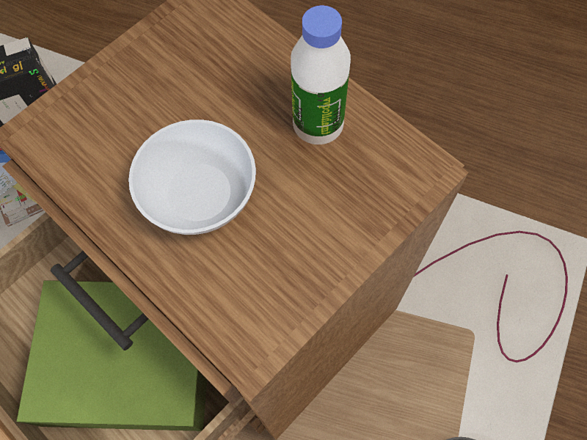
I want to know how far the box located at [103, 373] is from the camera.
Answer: Approx. 628 mm.
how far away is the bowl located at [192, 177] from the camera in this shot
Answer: Approx. 572 mm.
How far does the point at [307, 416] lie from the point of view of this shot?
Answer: Approx. 959 mm.
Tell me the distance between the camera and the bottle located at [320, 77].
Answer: Approx. 493 mm.
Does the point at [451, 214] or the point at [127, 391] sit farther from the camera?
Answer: The point at [451, 214].
